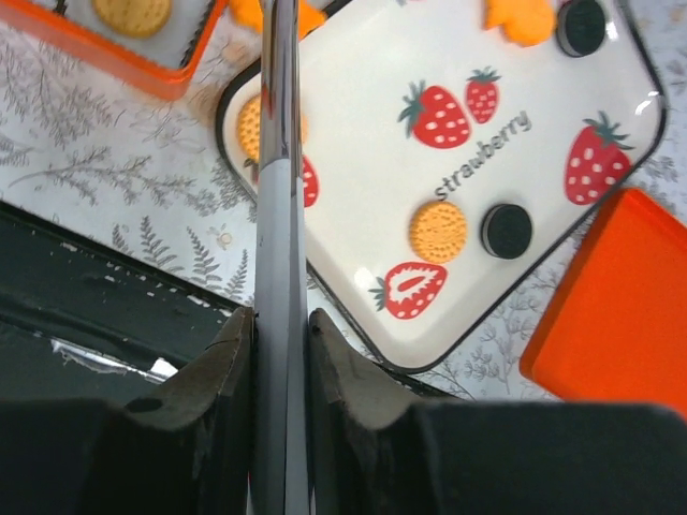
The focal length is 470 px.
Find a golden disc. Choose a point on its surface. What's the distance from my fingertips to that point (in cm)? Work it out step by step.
Where the fingertips would meet: pixel (283, 320), depth ≈ 14.9 cm
Golden disc: pixel (439, 230), depth ≈ 36.2 cm
Ahead = object depth - fingertip depth = 36.2 - 14.9 = 21.3 cm
Right of the fingertips ≈ 12.1 cm
Down from the fingertips ≈ -4.4 cm
Total distance = √(ahead² + right² + down²) = √(21.3² + 12.1² + (-4.4)²) = 24.9 cm
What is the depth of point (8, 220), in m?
0.29
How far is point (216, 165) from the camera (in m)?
0.32
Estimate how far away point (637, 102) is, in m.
0.41
